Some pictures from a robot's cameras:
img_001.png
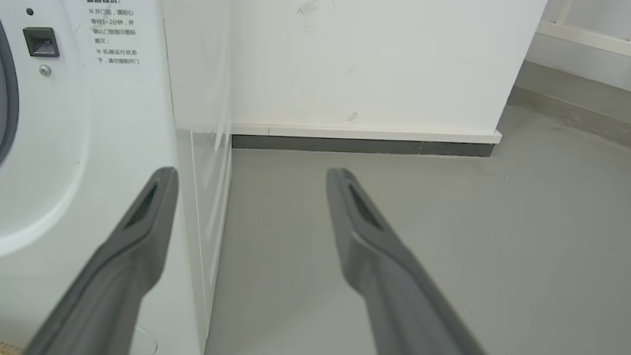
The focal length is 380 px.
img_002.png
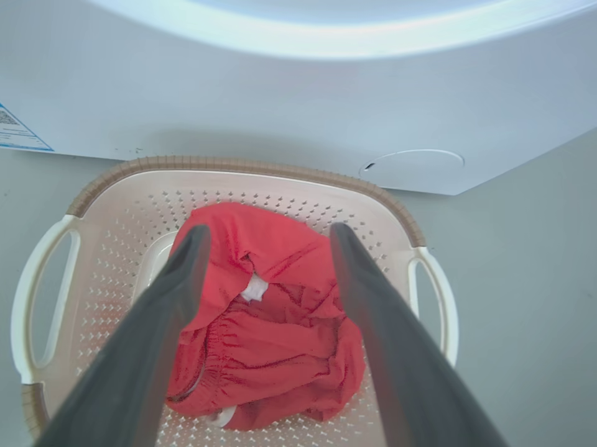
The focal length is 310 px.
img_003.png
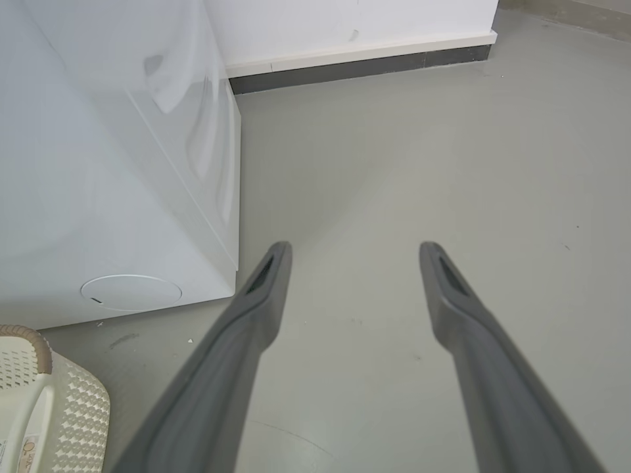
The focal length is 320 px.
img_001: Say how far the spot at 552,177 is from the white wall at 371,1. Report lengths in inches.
24.7
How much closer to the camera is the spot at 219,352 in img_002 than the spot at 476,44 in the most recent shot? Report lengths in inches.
19.1
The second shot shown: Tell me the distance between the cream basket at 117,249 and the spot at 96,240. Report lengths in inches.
1.6
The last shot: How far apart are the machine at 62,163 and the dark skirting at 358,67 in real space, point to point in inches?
29.1
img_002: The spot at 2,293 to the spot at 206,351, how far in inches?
9.8
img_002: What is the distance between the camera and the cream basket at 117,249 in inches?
11.6
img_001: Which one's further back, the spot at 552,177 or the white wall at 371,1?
spot at 552,177
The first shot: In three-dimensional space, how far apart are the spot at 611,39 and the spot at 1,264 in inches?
65.2
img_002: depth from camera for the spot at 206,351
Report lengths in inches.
11.8
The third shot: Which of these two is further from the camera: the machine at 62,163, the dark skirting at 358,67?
dark skirting
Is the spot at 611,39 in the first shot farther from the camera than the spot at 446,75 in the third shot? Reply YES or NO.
YES
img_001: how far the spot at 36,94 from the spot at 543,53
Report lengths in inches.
62.8
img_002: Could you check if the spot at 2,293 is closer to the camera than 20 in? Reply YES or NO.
YES
